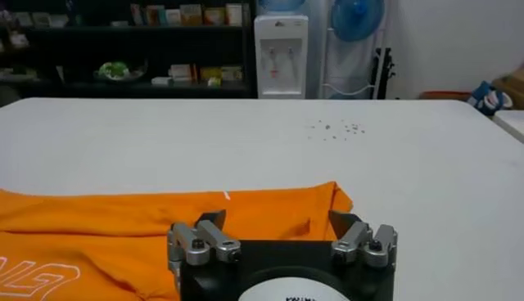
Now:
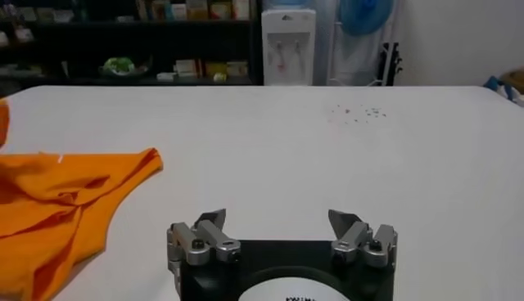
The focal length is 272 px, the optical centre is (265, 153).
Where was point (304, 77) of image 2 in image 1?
[298, 82]
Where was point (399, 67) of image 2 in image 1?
[391, 72]
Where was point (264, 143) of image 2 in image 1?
[243, 160]
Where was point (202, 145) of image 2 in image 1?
[183, 162]
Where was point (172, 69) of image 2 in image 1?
[167, 74]
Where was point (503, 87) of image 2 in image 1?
[494, 92]
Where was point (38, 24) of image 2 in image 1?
[33, 29]
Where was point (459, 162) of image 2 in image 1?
[429, 181]
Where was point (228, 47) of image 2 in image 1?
[222, 52]
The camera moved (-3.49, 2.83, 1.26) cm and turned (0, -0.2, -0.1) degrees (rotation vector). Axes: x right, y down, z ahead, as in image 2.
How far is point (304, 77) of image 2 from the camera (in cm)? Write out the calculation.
In image 1: (298, 82)
Lens distortion: small
Without the rotation = (298, 82) rotated by (0, 0.2, 0.1) degrees = (299, 82)
Shift in x = 299 - 304 = -5 px, too small to triangulate
Estimated depth ≈ 160.7 cm
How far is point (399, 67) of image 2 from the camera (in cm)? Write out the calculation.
In image 1: (391, 72)
Lens distortion: small
Without the rotation = (391, 72) rotated by (0, 0.2, 0.1) degrees = (392, 72)
Shift in x = 392 - 399 = -7 px, too small to triangulate
Estimated depth ≈ 182.1 cm
